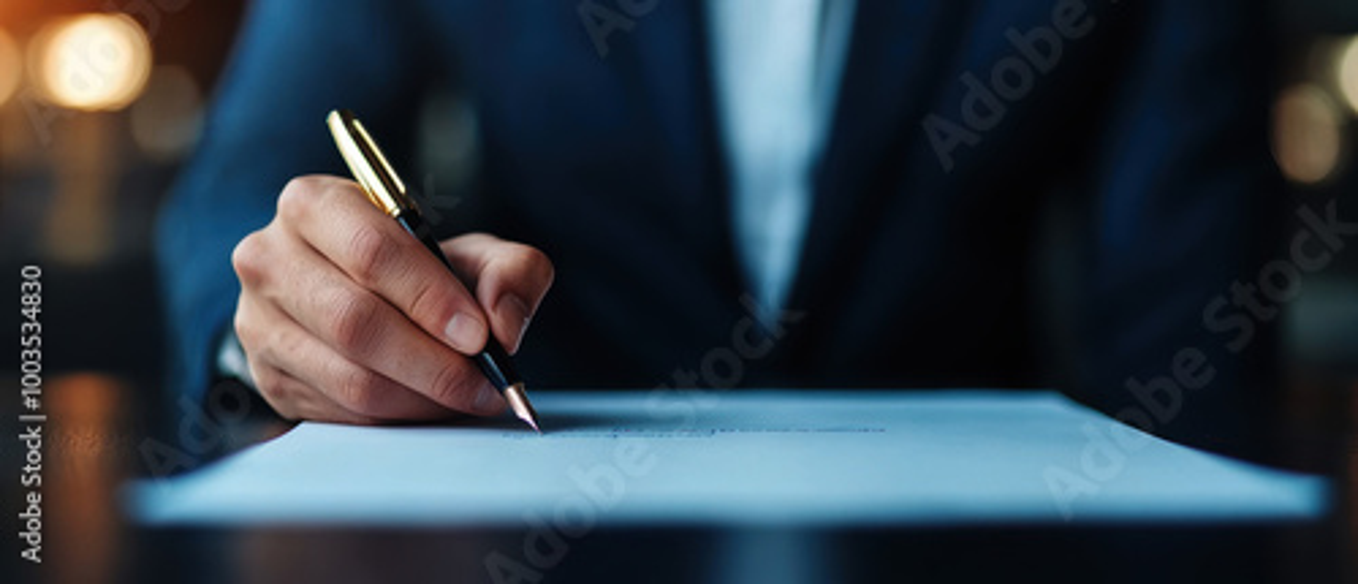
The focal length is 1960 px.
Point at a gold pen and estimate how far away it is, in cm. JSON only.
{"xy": [419, 229], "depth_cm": 60.3}
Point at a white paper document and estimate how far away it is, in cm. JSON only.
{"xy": [731, 465], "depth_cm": 51.7}
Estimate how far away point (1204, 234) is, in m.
0.891
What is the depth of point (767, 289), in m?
0.901
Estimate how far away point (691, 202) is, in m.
0.864
